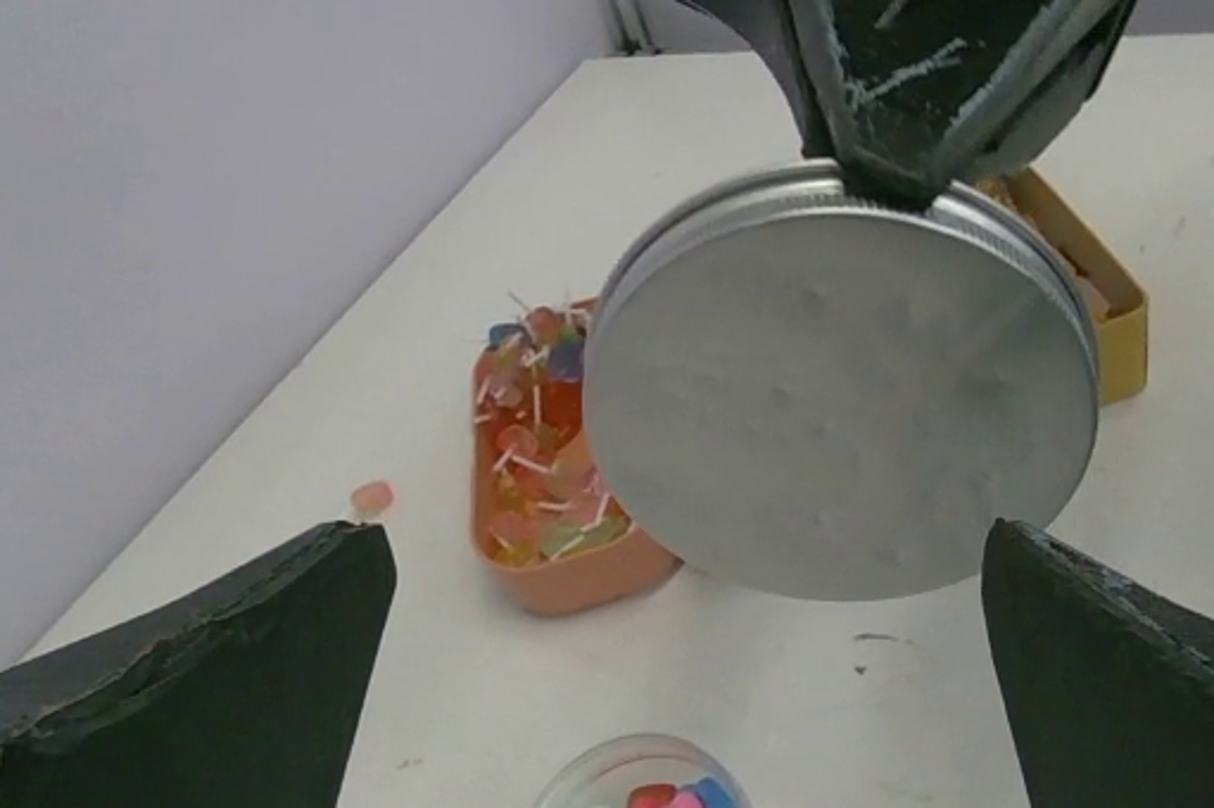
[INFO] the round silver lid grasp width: 8.0 cm
